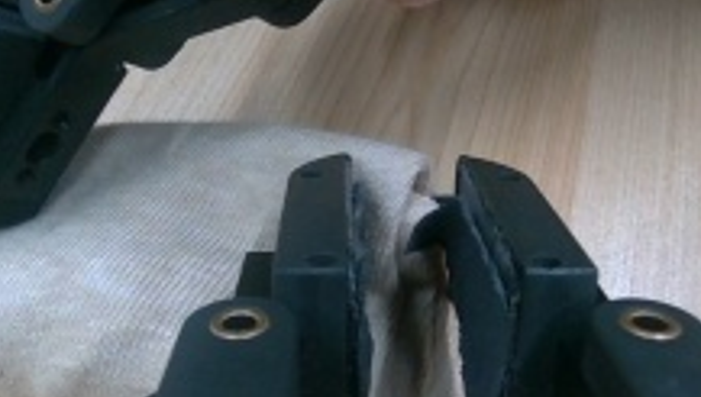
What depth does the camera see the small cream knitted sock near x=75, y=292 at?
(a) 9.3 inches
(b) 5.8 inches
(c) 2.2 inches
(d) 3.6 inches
d
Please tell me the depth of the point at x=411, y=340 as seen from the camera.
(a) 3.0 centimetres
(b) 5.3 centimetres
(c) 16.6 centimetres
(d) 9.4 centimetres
d
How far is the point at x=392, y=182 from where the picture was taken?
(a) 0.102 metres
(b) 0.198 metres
a
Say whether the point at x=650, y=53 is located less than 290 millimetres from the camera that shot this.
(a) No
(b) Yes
b
